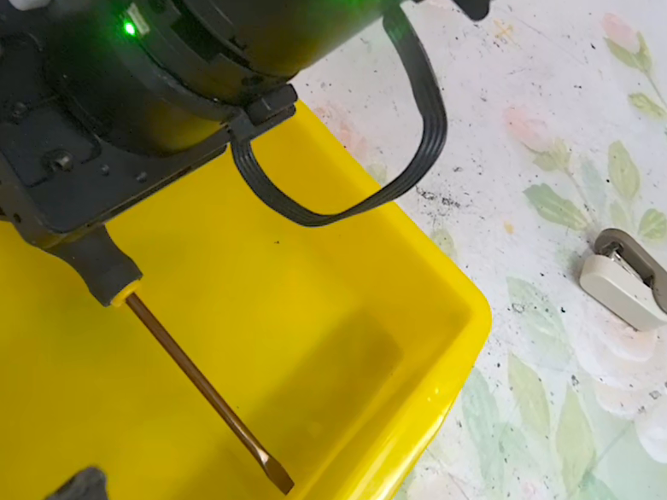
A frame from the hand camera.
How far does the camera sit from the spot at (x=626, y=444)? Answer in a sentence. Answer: The depth of the spot at (x=626, y=444) is 33.5 cm.
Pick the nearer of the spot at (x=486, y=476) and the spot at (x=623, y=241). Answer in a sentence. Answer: Comparing how far the spot at (x=486, y=476) and the spot at (x=623, y=241) are from the camera, the nearer is the spot at (x=486, y=476).
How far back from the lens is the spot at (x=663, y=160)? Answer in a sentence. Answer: The spot at (x=663, y=160) sits 44.2 cm from the camera.
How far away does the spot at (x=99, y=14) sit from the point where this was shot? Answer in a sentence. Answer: In camera coordinates, the spot at (x=99, y=14) has a depth of 14.0 cm.
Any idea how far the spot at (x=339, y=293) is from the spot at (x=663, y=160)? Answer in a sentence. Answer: Measured point to point, the spot at (x=339, y=293) and the spot at (x=663, y=160) are 31.1 cm apart.
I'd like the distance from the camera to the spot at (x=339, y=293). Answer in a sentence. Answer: In camera coordinates, the spot at (x=339, y=293) has a depth of 31.4 cm.
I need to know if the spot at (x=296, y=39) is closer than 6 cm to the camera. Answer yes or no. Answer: no
